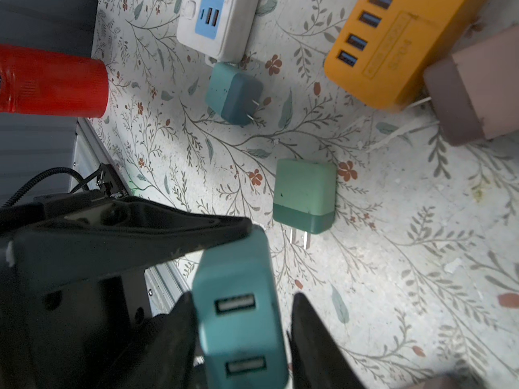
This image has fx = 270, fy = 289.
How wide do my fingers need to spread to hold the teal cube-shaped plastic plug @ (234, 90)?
about 4.9 cm
